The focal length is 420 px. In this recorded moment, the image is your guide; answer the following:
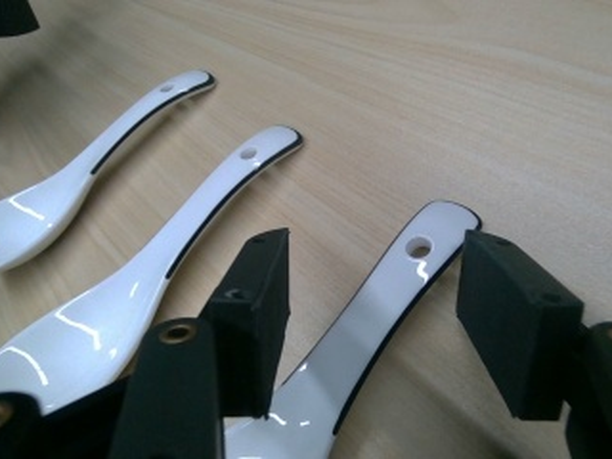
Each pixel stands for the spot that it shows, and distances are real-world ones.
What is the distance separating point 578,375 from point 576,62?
0.358ft

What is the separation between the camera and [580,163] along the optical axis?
110 millimetres

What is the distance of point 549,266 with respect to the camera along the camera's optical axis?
0.335ft

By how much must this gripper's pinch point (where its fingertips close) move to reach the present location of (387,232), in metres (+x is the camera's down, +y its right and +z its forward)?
(-0.006, 0.008, 0.014)

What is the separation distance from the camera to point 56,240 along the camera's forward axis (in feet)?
0.62

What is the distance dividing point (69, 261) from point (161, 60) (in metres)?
0.12

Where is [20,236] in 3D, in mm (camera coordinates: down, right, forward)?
(3, -116, 177)

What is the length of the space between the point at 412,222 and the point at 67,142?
19.3cm

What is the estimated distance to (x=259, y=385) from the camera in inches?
2.87

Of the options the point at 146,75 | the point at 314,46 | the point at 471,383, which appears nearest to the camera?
the point at 471,383

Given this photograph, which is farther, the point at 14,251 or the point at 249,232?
the point at 14,251

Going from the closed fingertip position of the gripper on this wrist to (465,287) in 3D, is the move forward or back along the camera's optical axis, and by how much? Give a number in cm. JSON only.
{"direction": "back", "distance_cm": 1.9}

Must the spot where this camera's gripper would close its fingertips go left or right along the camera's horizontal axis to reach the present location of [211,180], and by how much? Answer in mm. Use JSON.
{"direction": "left", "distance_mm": 49}

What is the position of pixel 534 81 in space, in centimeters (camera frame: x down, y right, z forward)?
(-4.8, 7.4, 12.8)

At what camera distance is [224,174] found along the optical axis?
0.15m

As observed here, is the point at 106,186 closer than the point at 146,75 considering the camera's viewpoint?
Yes

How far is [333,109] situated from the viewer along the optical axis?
0.16 meters

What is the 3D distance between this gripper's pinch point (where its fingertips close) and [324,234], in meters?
0.03

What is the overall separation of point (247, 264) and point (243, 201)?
7.4 cm

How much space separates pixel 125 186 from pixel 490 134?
0.15m

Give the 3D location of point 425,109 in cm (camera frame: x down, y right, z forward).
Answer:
(-4.1, 4.1, 14.1)

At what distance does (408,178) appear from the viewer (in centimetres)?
13.1

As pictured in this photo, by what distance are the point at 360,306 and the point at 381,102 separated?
81 mm

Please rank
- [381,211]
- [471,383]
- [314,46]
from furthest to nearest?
[314,46] > [381,211] > [471,383]

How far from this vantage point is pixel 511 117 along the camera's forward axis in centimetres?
12.6

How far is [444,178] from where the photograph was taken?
4.94 inches
